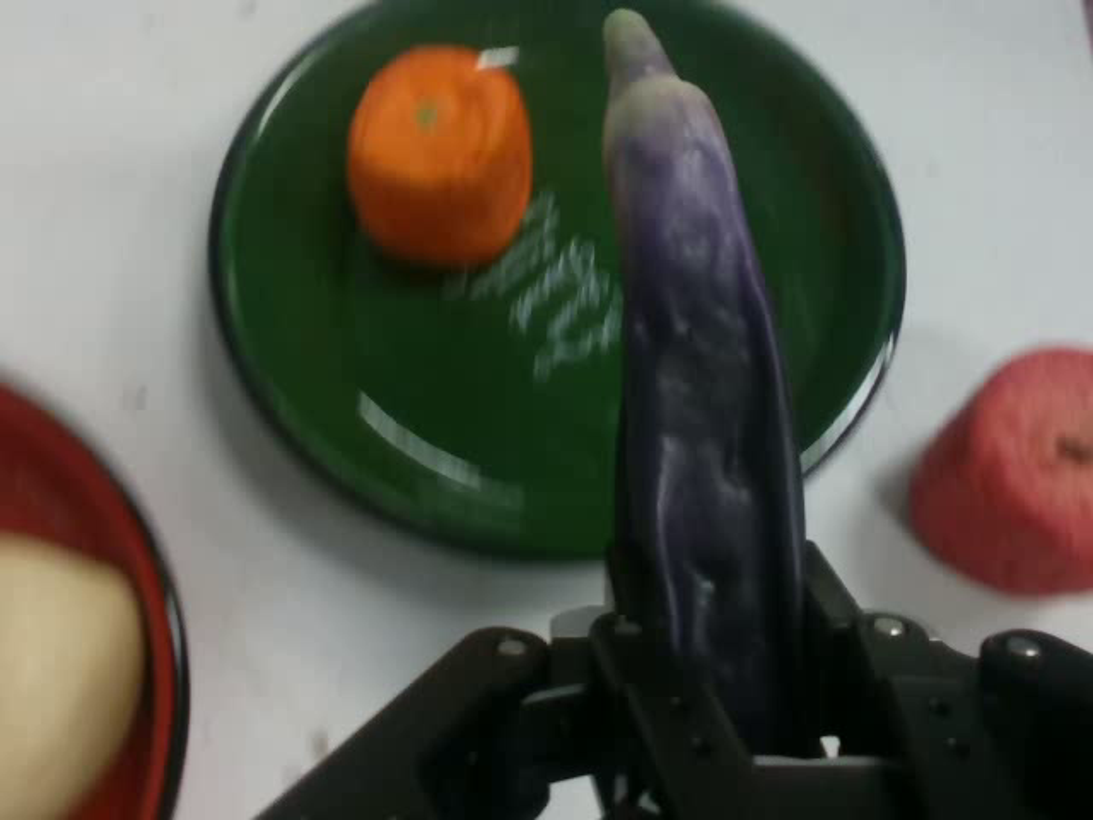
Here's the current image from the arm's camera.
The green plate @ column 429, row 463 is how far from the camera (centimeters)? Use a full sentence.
From the lens, the green plate @ column 429, row 463 is about 33.8 centimeters away.
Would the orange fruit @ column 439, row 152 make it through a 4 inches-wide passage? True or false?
true
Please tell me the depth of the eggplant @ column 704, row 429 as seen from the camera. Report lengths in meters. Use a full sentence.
The eggplant @ column 704, row 429 lies at roughly 0.164 meters from the camera.
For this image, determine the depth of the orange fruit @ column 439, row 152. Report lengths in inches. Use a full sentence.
From where the picture was taken, the orange fruit @ column 439, row 152 is about 12.8 inches away.
